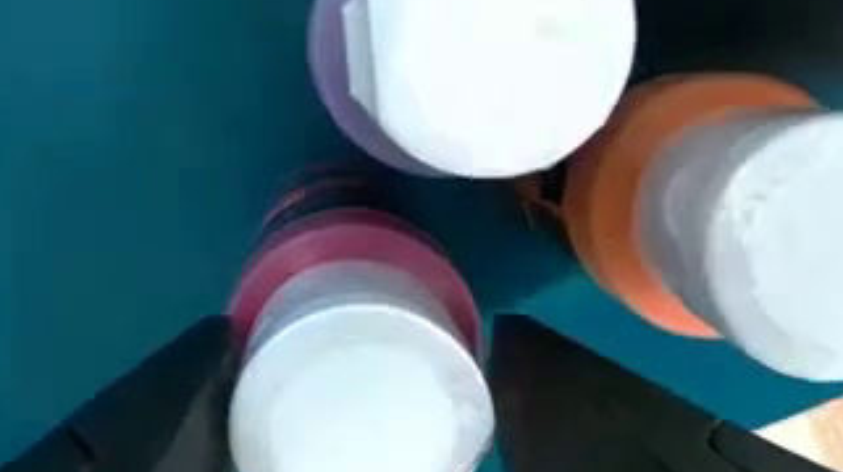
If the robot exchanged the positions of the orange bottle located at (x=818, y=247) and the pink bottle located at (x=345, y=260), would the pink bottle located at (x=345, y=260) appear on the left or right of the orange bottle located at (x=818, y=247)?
right
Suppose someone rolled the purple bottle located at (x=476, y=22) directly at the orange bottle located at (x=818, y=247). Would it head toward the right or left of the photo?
right
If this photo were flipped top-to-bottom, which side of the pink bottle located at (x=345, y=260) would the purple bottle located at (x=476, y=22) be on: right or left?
right
